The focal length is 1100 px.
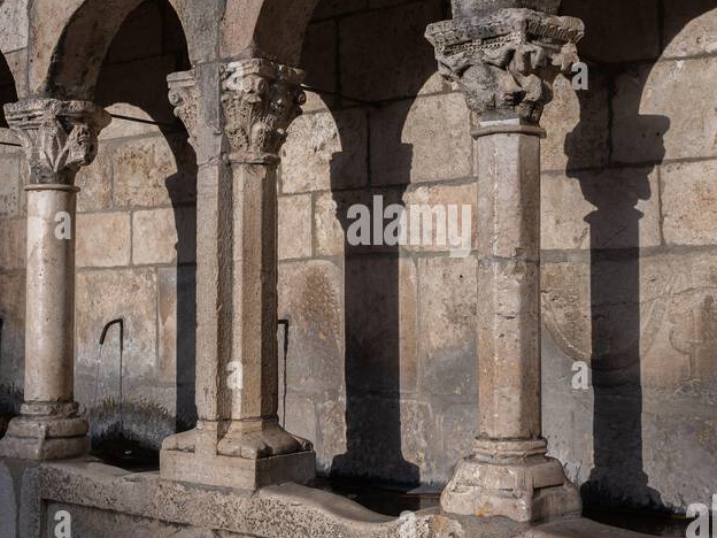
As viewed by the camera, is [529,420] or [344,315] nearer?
[529,420]

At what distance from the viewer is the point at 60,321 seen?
520cm

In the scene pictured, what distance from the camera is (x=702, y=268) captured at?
4.69 meters

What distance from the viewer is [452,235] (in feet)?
18.0

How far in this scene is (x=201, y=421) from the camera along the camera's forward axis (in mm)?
4422

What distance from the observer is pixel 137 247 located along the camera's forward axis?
7.03m

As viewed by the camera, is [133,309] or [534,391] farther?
[133,309]

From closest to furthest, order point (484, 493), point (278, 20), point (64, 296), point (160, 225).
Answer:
point (484, 493)
point (278, 20)
point (64, 296)
point (160, 225)

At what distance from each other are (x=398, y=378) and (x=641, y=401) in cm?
134

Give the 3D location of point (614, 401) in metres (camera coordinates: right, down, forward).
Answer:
(1.16, 0.60, 4.93)

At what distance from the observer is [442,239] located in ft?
18.1

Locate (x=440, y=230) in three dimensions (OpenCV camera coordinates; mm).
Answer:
(414, -193, 5520)

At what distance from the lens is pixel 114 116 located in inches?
266

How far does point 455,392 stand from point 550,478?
1.82 m

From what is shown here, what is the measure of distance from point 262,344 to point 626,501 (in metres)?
1.79

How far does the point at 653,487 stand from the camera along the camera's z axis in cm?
479

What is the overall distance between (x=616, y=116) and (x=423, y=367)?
157 centimetres

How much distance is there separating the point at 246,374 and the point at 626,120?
2060mm

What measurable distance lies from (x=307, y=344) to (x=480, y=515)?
2.65 metres

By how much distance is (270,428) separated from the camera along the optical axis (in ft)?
14.5

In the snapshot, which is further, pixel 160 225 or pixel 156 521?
pixel 160 225

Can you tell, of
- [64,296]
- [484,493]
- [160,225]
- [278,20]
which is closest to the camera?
[484,493]

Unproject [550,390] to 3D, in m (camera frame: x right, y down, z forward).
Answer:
(0.90, 0.57, 5.10)
